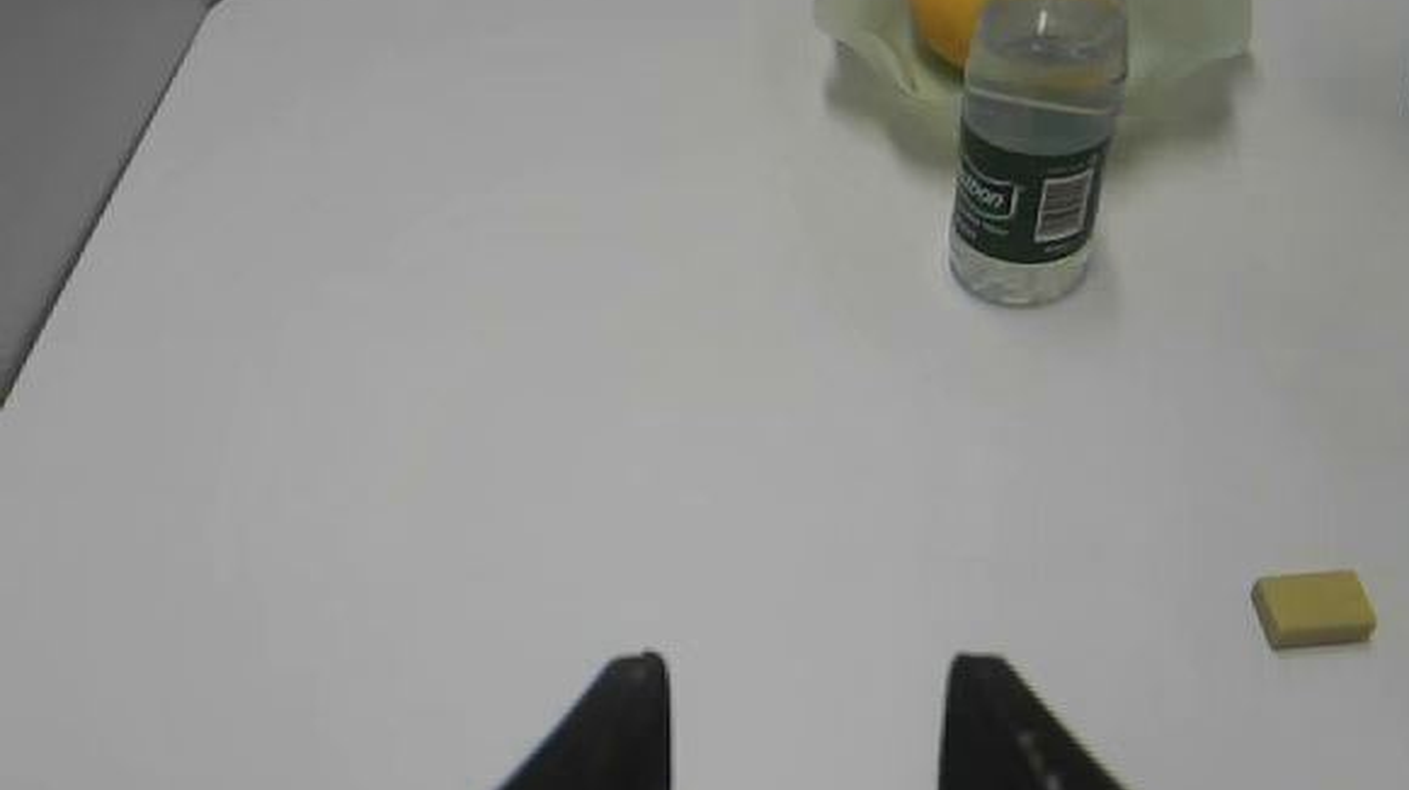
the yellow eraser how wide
The yellow eraser: about 2 centimetres.

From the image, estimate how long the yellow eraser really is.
Probably 3 centimetres.

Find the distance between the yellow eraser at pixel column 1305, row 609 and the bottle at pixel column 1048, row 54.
Estimated: 21 centimetres.

